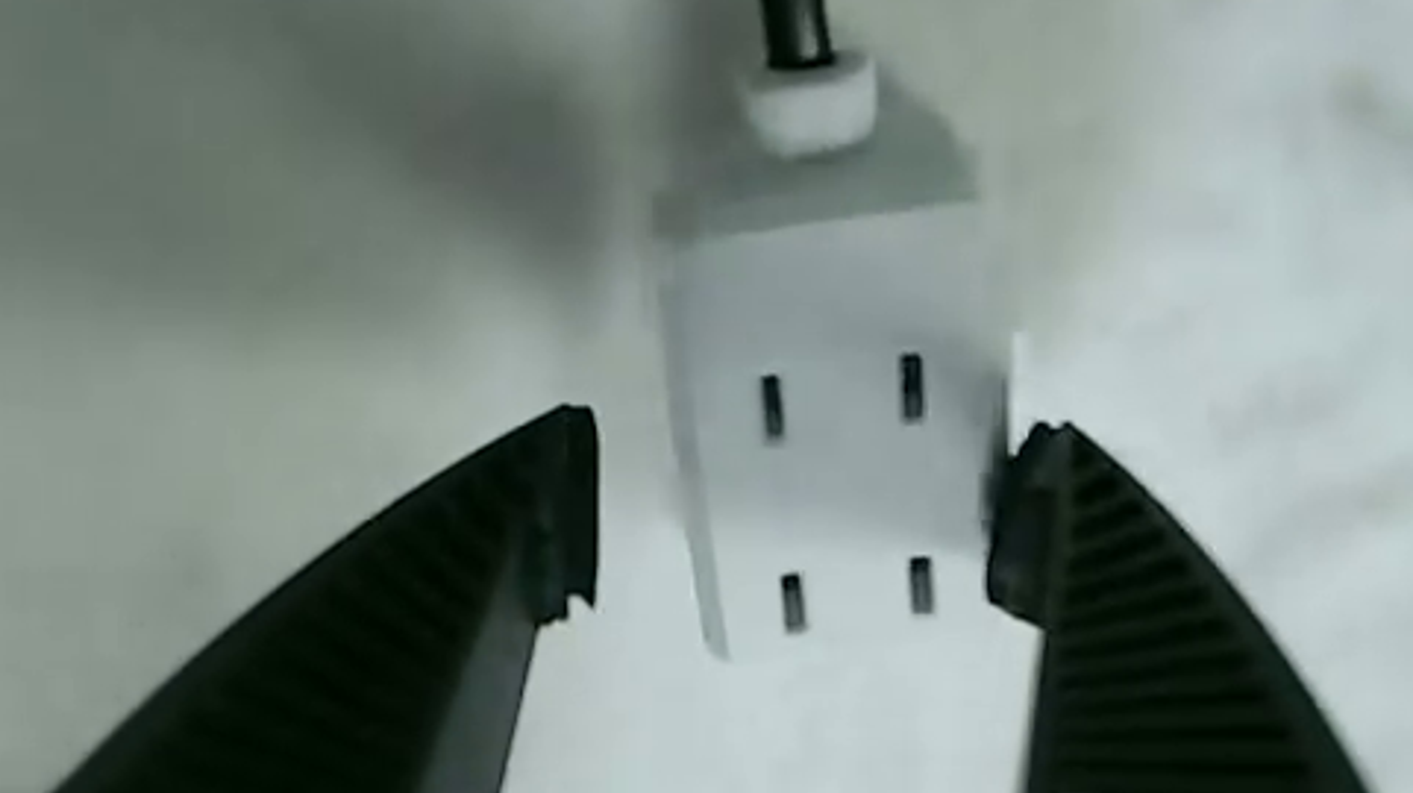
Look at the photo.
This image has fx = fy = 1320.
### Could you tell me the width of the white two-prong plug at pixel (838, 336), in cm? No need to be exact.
3

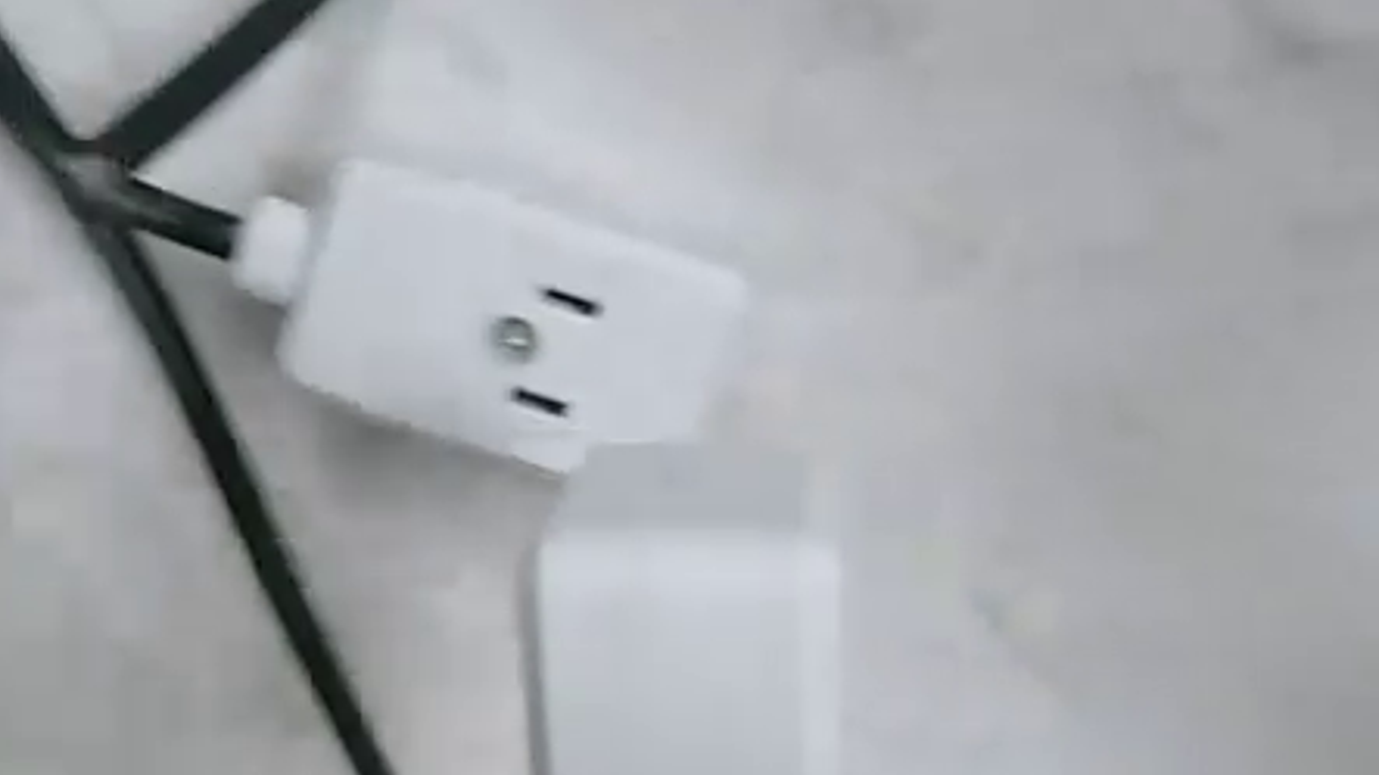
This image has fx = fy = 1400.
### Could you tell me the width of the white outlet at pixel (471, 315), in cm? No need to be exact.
3

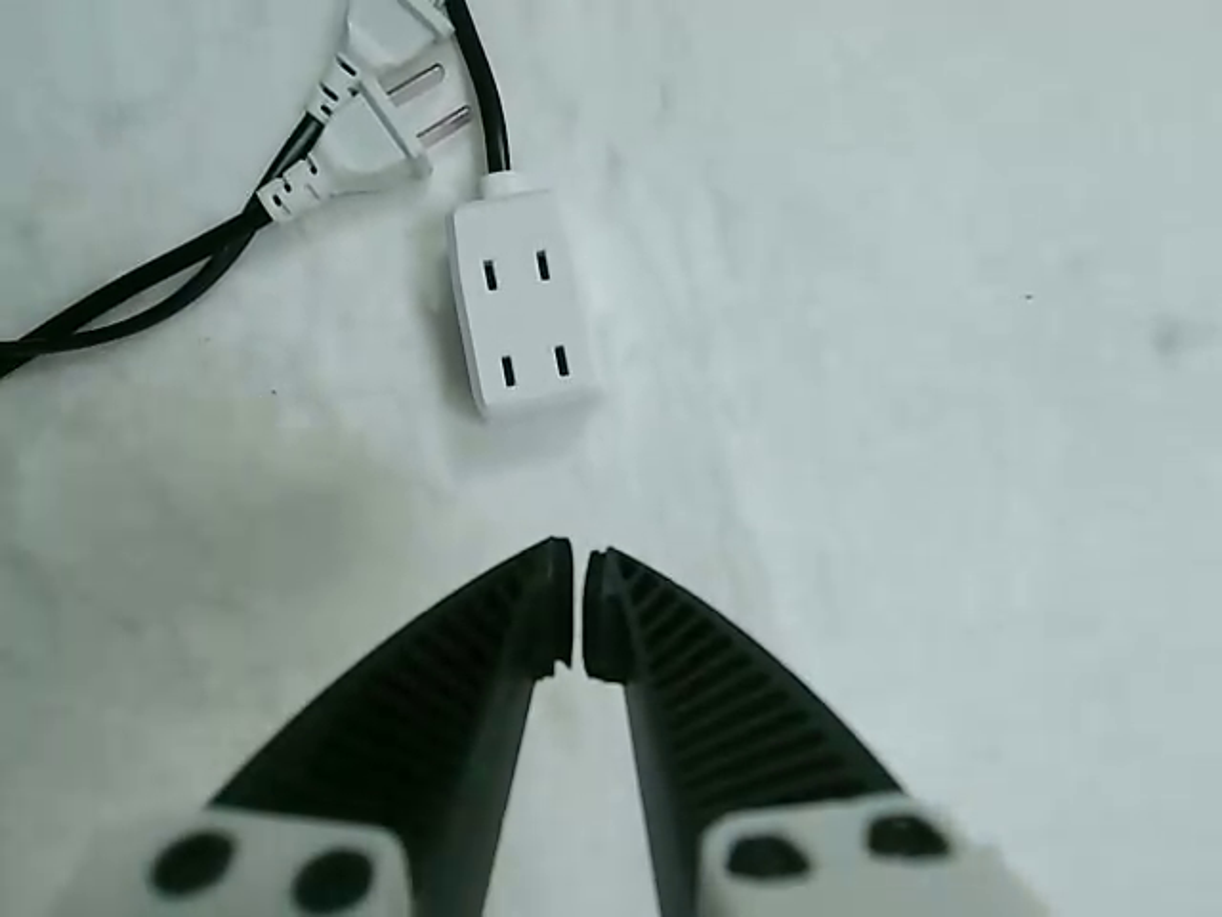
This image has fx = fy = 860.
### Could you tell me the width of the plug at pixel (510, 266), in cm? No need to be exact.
3

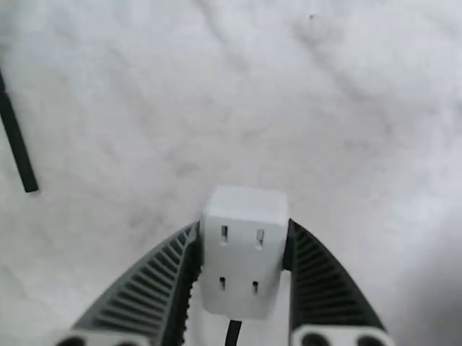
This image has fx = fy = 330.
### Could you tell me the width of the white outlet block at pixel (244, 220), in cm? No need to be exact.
3

